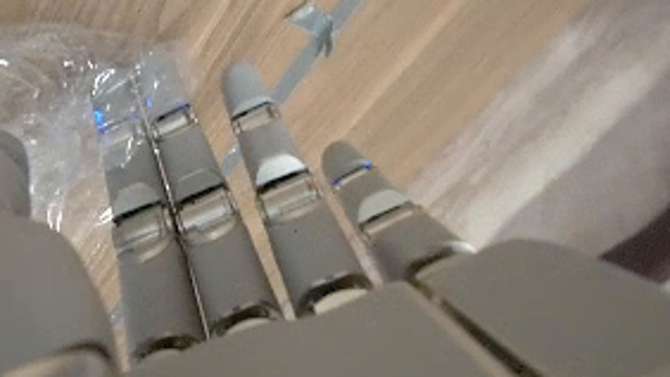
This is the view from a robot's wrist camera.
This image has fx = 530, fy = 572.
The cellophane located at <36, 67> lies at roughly 6.1 in from the camera.
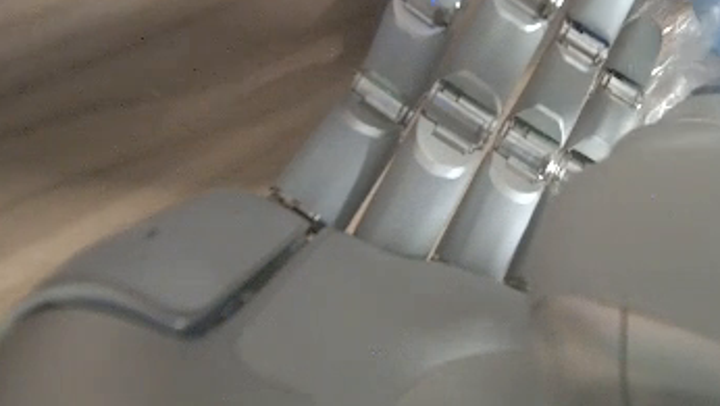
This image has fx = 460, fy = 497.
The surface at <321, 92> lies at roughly 5.6 in from the camera.
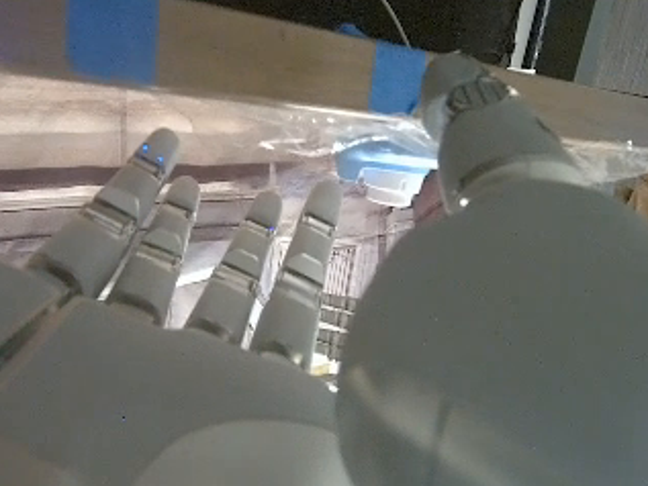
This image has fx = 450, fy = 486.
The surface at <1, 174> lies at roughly 26.7 in from the camera.
